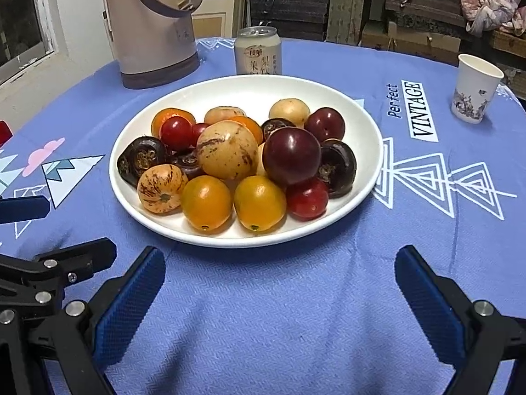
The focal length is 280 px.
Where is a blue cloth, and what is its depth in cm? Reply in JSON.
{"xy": [329, 327], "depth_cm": 15.5}
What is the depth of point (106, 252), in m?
0.132
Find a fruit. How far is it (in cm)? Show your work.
Pixel: (233, 162)
Opposite edges: (223, 180), (230, 119)
Apparent size = sqrt((230 - 223)**2 + (180 - 119)**2) = 61 px
Physical size ~ 4.4 cm
Distance from the camera = focal length * physical size / apparent size = 280 * 4.4 / 61 = 20.2 cm
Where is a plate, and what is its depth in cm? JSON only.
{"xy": [369, 162], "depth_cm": 23.5}
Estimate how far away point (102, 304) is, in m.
0.067
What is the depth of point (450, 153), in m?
0.281
